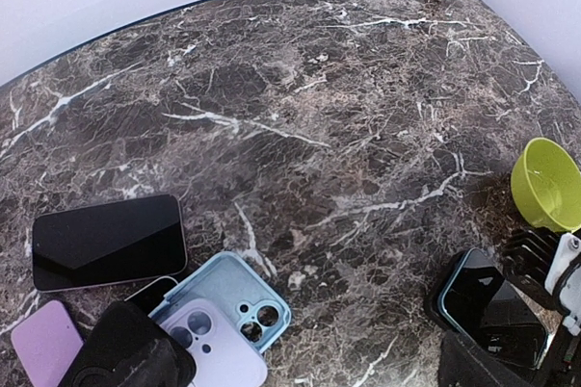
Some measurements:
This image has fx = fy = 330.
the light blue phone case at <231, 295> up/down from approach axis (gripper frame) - 0.081 m down
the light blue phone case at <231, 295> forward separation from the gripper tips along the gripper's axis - 0.116 m
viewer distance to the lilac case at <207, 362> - 0.192 m
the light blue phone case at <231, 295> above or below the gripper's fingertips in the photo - above
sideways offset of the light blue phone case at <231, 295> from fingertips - 0.054 m left
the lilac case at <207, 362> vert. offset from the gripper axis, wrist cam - 0.098 m down
